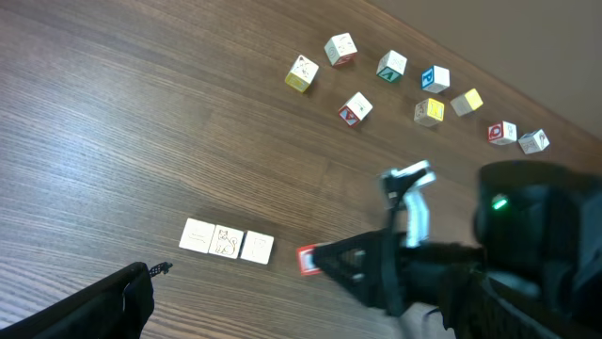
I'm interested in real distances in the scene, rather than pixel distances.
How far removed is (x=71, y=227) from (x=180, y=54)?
0.740 feet

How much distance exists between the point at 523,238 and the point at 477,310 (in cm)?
15.2

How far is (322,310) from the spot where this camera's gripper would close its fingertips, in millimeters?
310

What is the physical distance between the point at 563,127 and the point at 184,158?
0.708 m

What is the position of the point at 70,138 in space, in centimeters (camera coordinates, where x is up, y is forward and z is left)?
(3.3, 31.5, 24.2)

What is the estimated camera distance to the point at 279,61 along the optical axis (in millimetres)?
416

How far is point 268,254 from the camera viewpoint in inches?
13.11

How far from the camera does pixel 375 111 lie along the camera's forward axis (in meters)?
0.454

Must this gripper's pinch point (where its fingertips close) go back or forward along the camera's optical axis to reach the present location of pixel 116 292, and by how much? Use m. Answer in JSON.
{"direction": "back", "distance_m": 0.018}

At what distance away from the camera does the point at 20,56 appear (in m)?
0.314

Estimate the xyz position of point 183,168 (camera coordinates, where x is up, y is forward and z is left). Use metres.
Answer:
(0.002, 0.348, 0.135)

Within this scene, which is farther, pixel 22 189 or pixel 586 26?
pixel 586 26

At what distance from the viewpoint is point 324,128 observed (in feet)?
1.375

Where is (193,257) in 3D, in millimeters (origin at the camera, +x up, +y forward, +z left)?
(-96, 334, 119)

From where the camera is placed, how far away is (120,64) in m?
0.346

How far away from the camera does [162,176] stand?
33.9 centimetres

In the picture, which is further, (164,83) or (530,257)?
(164,83)

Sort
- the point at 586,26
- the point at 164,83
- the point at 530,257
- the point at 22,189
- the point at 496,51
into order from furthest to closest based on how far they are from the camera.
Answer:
the point at 496,51
the point at 586,26
the point at 164,83
the point at 22,189
the point at 530,257

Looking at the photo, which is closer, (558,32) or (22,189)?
(22,189)

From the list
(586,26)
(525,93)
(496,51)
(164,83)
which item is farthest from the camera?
(525,93)

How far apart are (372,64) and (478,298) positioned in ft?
1.444

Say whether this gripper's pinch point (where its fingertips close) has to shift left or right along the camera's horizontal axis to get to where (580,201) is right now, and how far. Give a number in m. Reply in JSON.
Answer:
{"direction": "right", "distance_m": 0.161}

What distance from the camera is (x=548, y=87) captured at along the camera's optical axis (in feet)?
1.814

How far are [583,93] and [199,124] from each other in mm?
661

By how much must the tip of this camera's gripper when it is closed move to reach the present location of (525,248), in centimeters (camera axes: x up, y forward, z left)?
(-1.7, 10.3, -14.7)

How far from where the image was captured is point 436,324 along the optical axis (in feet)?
1.384

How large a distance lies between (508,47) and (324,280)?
18.80 inches
